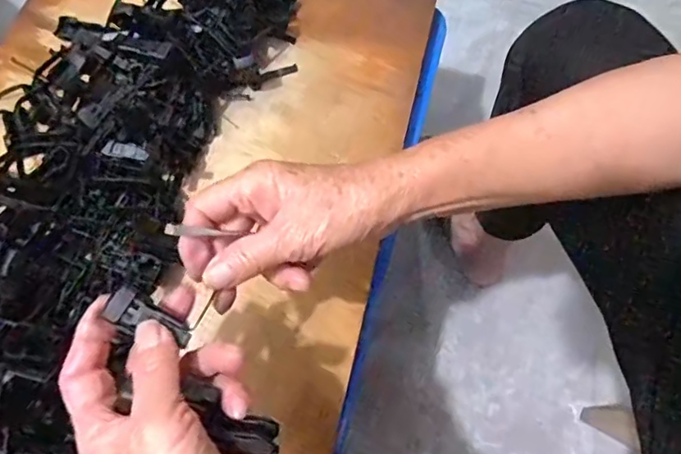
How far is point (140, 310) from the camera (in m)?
0.275
